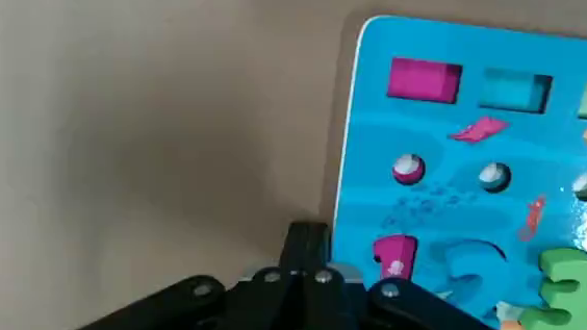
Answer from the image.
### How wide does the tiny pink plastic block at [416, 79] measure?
0.014 m

